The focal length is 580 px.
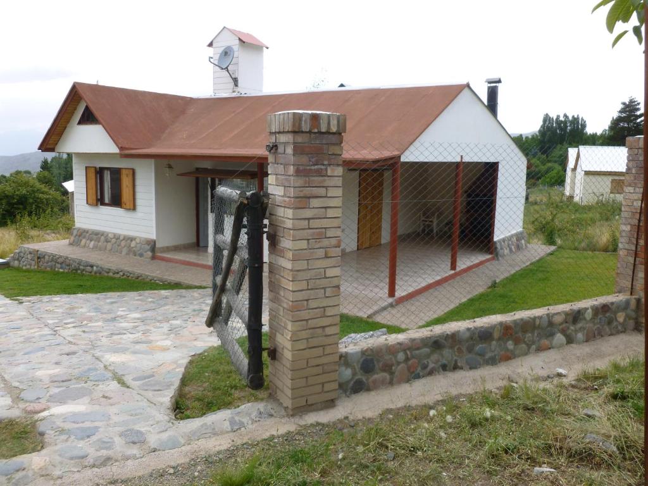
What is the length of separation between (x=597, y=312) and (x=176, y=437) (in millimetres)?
4753

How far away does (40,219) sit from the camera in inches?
877

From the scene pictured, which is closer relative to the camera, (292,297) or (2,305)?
(292,297)

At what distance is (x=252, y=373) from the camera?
4418mm

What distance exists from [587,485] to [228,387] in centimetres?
277

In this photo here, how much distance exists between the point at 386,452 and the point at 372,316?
16.8 ft

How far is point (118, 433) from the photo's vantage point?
3.92 metres

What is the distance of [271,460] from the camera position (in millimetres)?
3500

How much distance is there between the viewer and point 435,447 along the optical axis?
372 centimetres

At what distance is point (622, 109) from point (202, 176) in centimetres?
4158

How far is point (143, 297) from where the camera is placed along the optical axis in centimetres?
976

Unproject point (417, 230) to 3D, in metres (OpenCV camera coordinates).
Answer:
(2.75, -0.38, 16.97)

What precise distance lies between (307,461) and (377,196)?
11305 mm

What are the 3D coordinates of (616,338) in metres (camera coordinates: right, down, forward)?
(3.31, 1.08, 6.51)

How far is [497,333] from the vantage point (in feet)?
17.8

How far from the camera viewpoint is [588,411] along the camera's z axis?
4.17 metres

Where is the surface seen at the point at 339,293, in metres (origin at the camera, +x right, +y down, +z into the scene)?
(0.12, 0.38, 4.28)

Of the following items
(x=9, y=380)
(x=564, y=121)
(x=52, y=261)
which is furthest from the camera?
(x=564, y=121)

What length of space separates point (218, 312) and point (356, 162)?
14.5ft

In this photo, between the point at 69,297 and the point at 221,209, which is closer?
the point at 221,209

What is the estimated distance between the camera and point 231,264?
4.79 m

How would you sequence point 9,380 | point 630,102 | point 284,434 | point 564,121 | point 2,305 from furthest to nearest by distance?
point 564,121 → point 630,102 → point 2,305 → point 9,380 → point 284,434
